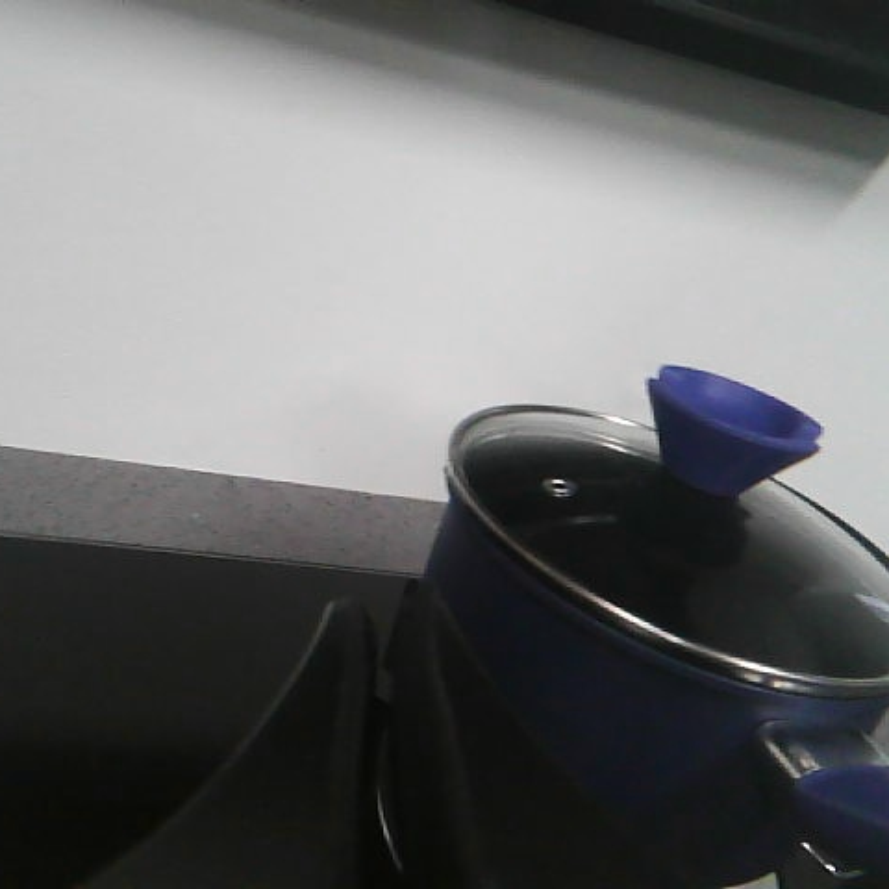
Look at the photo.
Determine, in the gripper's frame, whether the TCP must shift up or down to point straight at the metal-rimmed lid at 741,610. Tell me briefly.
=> Move the gripper down.
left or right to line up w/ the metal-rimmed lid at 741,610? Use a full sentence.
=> Relative to my fingers, the metal-rimmed lid at 741,610 is on my right.
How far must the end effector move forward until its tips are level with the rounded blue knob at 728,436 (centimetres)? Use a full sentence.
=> Projected onto the approach axis, the distance from the fingertips to the rounded blue knob at 728,436 comes to 15.7 centimetres.
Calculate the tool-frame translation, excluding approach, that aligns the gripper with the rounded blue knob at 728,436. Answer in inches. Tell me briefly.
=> You'd move 4.1 inches to the right and 1.3 inches down.
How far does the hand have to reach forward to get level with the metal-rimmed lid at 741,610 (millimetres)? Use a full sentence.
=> The approach-axis offset between the TCP and the metal-rimmed lid at 741,610 is 128 millimetres.
